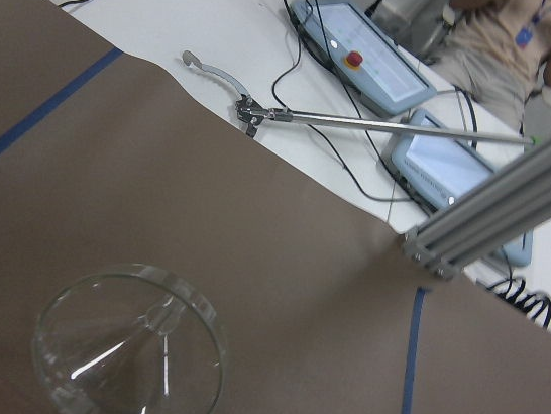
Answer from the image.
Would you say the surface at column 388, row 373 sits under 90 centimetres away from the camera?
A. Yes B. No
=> A
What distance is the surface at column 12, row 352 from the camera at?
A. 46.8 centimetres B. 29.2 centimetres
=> B
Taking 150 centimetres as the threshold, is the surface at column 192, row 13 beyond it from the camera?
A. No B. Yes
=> A
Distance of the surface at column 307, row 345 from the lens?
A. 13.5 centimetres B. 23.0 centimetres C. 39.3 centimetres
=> C
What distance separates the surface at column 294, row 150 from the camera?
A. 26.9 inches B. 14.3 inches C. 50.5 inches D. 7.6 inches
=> A
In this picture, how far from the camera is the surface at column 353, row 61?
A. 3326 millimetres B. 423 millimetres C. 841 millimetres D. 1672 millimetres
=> C
